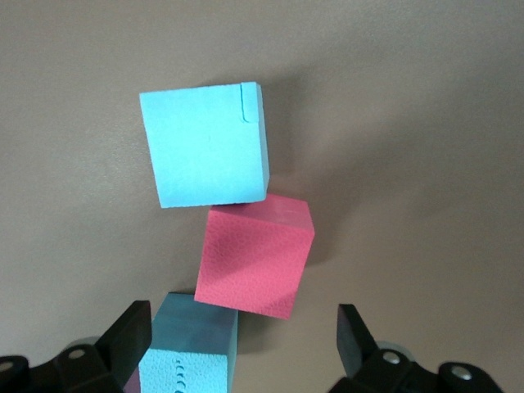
### Planning a pinch grasp on the pink block at (257, 243): how wide is it? Give it in inches.
2.3 inches

### How far is the pink block at (257, 243) away from the light blue block at (206, 131)? Give it in inches.
2.6 inches

### how far away is the light blue block at (206, 131) from the camera in this shot
Give it in inches.
6.3 inches

### please estimate depth for the pink block at (257, 243)
Give it in inches.
7.0 inches

